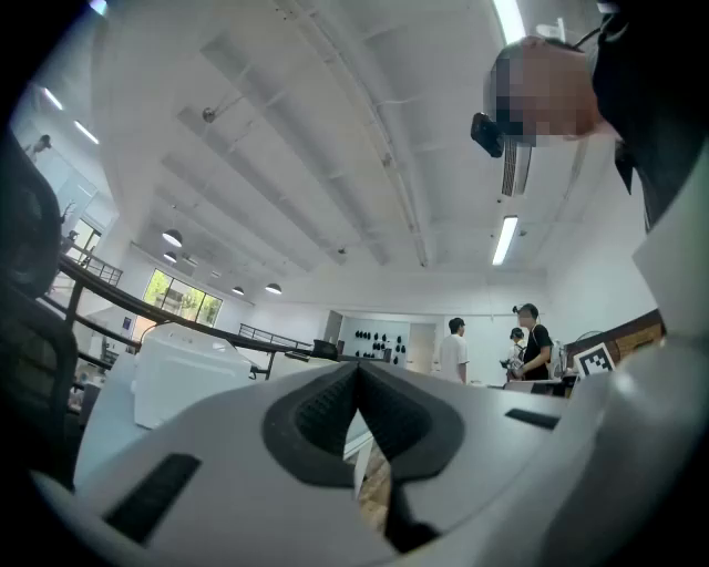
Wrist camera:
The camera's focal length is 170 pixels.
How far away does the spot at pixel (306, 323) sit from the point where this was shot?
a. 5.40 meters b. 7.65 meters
a
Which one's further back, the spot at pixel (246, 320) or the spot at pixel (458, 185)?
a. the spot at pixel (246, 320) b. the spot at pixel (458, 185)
a
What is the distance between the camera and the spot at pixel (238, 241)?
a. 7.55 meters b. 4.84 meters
b
